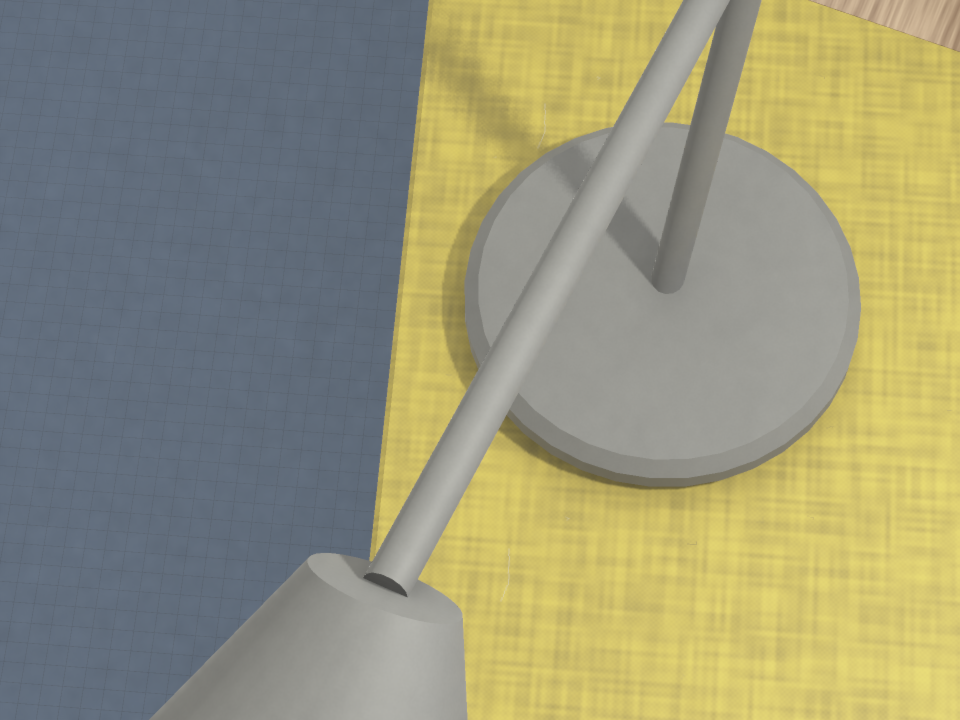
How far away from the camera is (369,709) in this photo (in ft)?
1.825

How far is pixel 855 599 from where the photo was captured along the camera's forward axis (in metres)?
0.827

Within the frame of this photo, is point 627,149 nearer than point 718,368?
Yes

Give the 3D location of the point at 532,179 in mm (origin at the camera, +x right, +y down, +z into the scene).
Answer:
(19, -66, 876)

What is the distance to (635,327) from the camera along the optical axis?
851 mm

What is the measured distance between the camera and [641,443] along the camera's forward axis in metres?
0.832

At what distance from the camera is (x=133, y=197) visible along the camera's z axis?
5.480 feet

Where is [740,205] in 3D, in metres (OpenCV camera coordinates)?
(0.094, -0.056, 0.871)

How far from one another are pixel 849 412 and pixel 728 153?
0.345 ft

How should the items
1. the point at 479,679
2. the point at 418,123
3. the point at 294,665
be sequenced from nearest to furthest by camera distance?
1. the point at 294,665
2. the point at 479,679
3. the point at 418,123

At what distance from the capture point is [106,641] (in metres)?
1.537

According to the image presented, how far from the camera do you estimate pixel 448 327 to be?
2.859 feet

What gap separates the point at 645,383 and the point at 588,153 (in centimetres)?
9.4

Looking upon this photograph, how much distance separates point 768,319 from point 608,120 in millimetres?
108

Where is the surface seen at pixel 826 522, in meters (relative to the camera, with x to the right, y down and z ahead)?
(0.121, 0.057, 0.839)

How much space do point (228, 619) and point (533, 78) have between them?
0.708m

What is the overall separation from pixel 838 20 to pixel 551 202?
0.144 metres

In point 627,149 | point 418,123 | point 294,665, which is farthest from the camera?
point 418,123

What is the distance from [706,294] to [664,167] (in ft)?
0.175

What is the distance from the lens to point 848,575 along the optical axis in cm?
83.1

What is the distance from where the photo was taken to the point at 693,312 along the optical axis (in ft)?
2.799

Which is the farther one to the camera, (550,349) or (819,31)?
(819,31)
